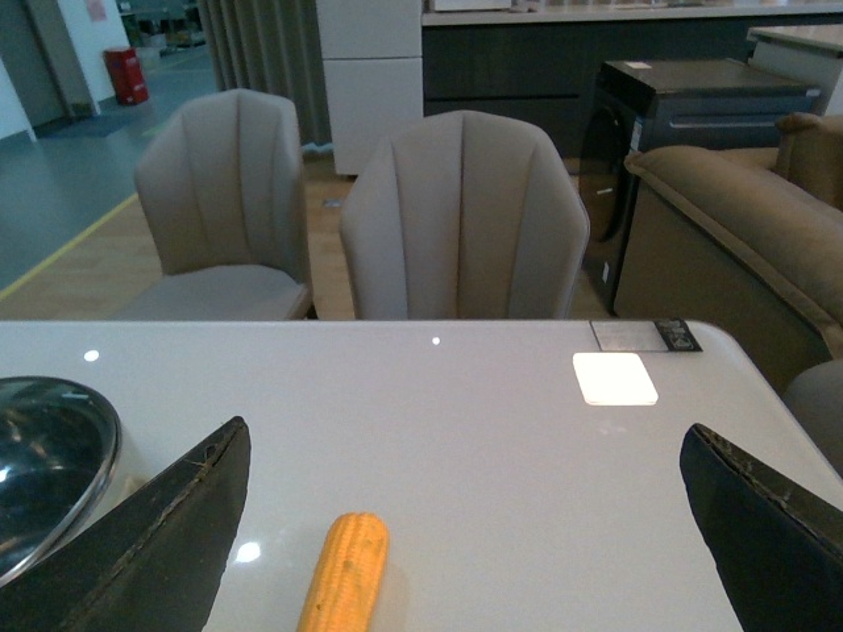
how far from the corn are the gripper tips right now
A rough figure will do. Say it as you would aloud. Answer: thirty-three centimetres
